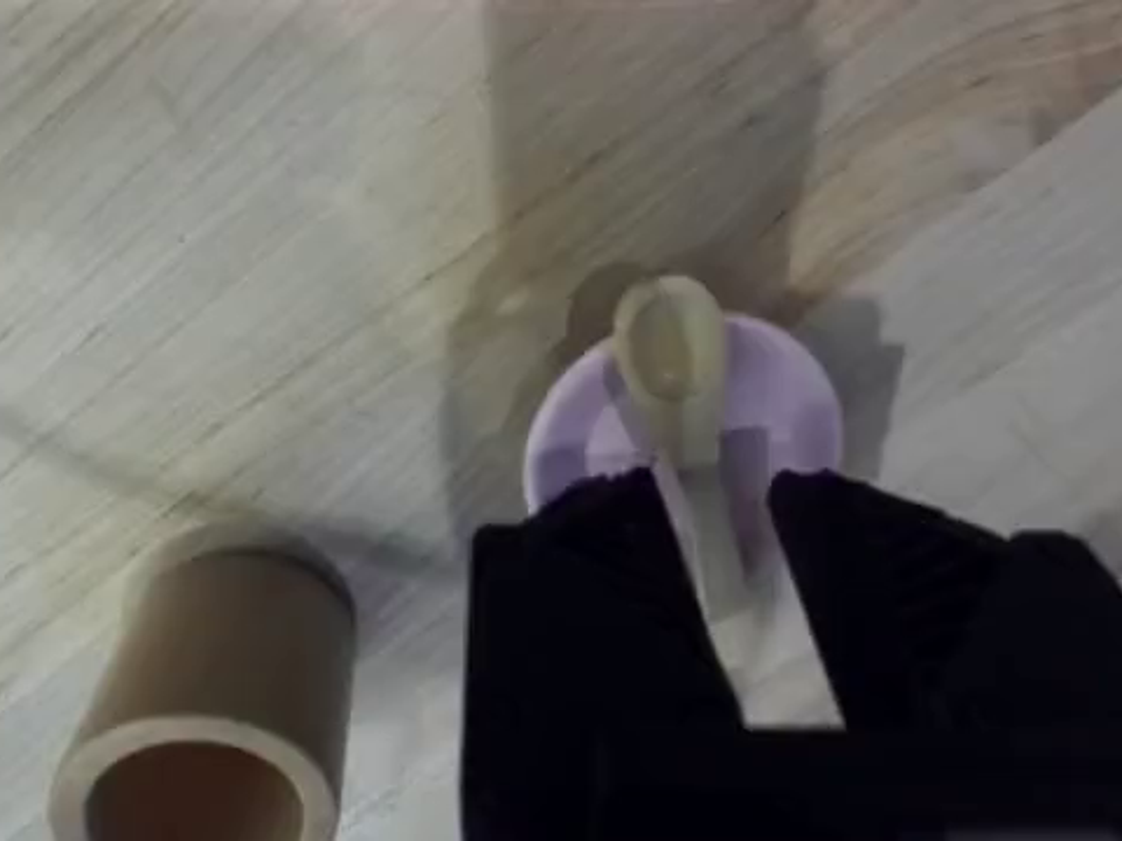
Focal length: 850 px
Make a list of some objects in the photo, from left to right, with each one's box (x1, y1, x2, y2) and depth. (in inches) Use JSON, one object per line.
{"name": "brown cup", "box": [49, 528, 355, 841], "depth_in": 6.6}
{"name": "purple bowl", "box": [524, 315, 842, 561], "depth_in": 8.2}

